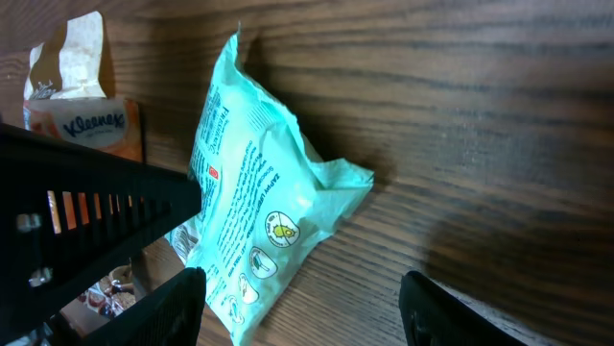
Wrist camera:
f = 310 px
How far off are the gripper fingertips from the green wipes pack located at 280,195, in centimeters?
3.0 centimeters

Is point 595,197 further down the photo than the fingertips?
no

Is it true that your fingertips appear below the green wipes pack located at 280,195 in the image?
yes

